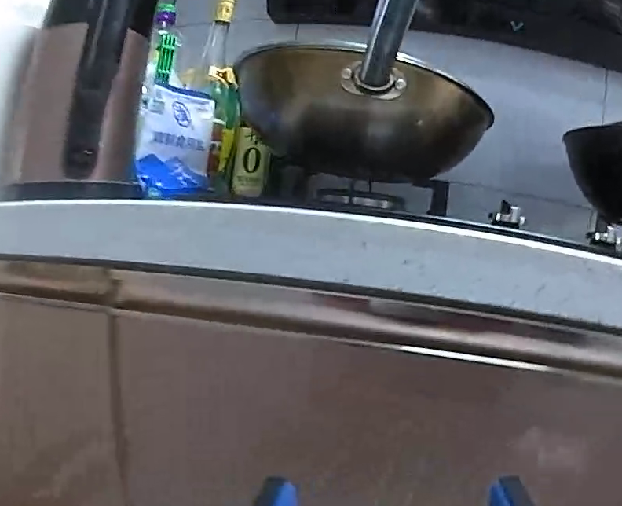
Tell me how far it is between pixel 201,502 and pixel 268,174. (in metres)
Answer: 0.580
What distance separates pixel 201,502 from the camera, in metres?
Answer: 0.356
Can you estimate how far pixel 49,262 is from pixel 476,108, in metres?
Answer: 0.459
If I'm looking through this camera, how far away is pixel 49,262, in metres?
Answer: 0.368
